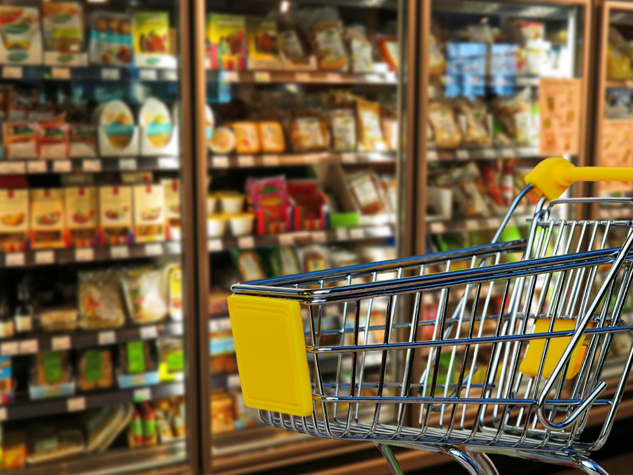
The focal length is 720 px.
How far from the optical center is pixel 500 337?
89cm

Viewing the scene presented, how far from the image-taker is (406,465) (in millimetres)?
2725

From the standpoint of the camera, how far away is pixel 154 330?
2.57m

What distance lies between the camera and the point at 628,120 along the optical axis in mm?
3277

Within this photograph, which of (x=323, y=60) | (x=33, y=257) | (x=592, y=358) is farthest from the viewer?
(x=323, y=60)

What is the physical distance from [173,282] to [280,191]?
0.53 meters

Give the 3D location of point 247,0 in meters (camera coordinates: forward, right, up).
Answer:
(2.67, -0.26, 0.88)

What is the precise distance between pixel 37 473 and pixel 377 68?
1.91 m

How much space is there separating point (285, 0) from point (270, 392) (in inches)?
81.2

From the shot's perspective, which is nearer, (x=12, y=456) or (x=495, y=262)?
(x=495, y=262)

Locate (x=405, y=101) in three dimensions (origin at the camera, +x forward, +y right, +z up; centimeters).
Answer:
(270, 33, 51)

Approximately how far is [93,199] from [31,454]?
0.90 meters

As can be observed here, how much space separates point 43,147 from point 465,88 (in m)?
1.74

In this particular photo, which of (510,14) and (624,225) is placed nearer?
(624,225)

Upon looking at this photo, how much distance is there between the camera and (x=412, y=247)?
2.78 m

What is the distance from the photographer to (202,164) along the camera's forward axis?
240 centimetres

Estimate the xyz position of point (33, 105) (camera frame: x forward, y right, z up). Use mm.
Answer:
(2441, -951, 442)

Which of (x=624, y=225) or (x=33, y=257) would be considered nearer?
(x=624, y=225)

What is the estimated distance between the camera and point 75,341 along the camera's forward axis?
2456 mm

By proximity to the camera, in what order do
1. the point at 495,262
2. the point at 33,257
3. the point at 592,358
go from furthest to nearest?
the point at 33,257, the point at 495,262, the point at 592,358

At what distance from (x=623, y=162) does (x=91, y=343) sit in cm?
242

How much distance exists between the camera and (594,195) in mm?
3240

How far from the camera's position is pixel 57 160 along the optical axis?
237 centimetres
